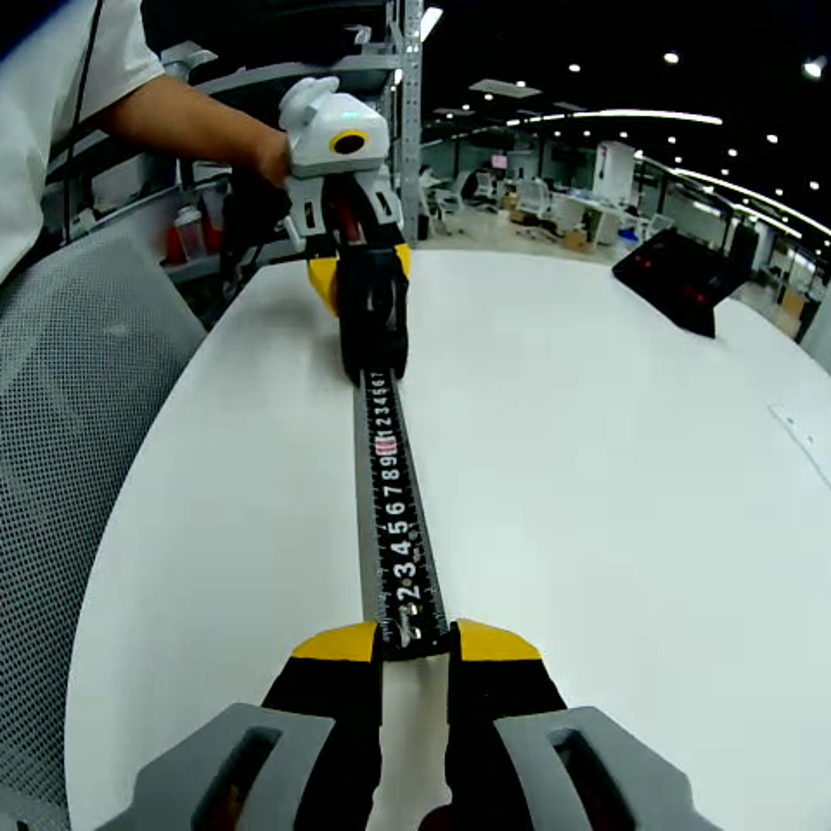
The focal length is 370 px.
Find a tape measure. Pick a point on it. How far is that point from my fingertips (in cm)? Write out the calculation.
Where the fingertips would meet: pixel (427, 607), depth ≈ 12.5 cm
Tape measure: pixel (395, 549), depth ≈ 14.6 cm
Forward = object depth - fingertip depth = 14.6 - 12.5 = 2.1 cm
Right of the fingertips ≈ -1.3 cm
Down from the fingertips ≈ -1.7 cm
Total distance = sqrt(forward^2 + right^2 + down^2) = sqrt(2.1^2 + (-1.3)^2 + (-1.7)^2) = 3.0 cm
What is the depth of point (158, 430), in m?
0.22
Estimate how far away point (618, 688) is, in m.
0.11
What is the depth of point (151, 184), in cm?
164.4
